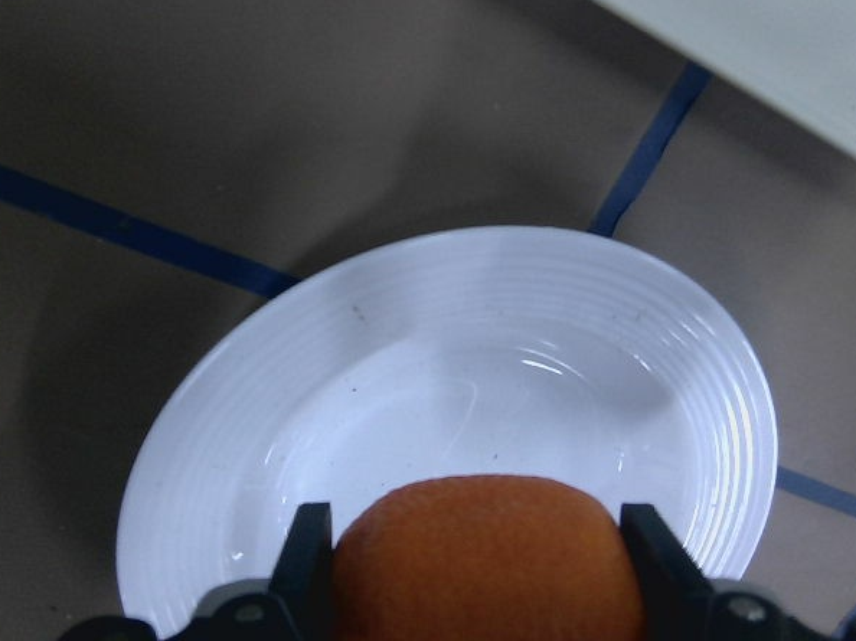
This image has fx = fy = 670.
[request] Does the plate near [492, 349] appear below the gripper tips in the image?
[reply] no
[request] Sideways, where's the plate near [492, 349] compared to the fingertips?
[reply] right: 0.01m
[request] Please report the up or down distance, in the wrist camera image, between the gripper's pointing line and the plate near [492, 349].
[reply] up: 0.04m
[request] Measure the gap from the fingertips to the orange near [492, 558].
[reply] 0.02m
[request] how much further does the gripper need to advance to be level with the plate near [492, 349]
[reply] 0.05m
